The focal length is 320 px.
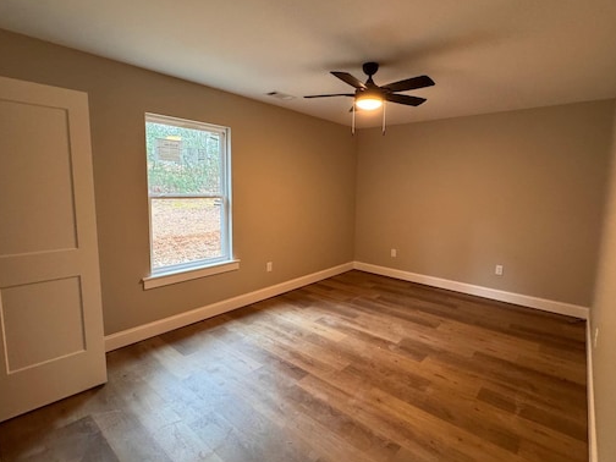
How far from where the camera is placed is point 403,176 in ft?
15.8

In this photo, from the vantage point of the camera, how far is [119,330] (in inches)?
116

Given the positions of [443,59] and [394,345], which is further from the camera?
[394,345]

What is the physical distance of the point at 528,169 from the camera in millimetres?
3715

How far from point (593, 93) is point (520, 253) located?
1864 mm

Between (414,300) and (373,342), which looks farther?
(414,300)

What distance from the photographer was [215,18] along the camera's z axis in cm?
196

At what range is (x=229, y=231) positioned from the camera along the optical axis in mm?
3718

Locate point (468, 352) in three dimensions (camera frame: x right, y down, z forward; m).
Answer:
(1.45, 1.09, 2.81)

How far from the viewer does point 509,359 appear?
269cm

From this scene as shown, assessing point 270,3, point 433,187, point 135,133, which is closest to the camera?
point 270,3

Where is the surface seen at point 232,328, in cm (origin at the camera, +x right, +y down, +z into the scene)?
(-76, 99, 332)

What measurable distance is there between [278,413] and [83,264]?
5.50 ft

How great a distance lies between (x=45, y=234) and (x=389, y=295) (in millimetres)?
3628

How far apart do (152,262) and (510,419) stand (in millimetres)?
3126

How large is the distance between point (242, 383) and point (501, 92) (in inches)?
141

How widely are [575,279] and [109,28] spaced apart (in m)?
4.96

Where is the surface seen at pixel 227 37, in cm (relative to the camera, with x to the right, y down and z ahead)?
(-54, -134, 219)

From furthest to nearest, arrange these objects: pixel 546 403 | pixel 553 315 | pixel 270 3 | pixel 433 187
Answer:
pixel 433 187 > pixel 553 315 > pixel 546 403 > pixel 270 3

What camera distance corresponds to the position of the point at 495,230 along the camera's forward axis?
4.03 metres

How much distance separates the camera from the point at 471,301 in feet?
13.3

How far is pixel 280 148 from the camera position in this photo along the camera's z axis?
13.4 feet

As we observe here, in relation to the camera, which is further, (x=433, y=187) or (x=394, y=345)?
(x=433, y=187)
